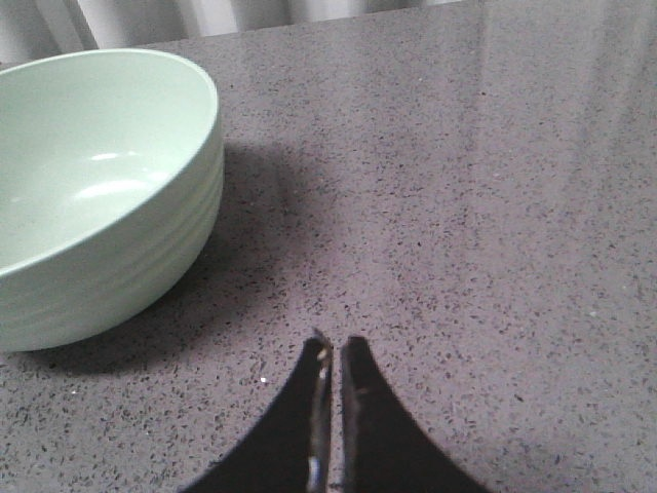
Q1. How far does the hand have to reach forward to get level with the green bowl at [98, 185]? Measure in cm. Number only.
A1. 23.4

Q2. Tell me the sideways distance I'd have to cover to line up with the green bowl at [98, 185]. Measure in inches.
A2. left by 6.1

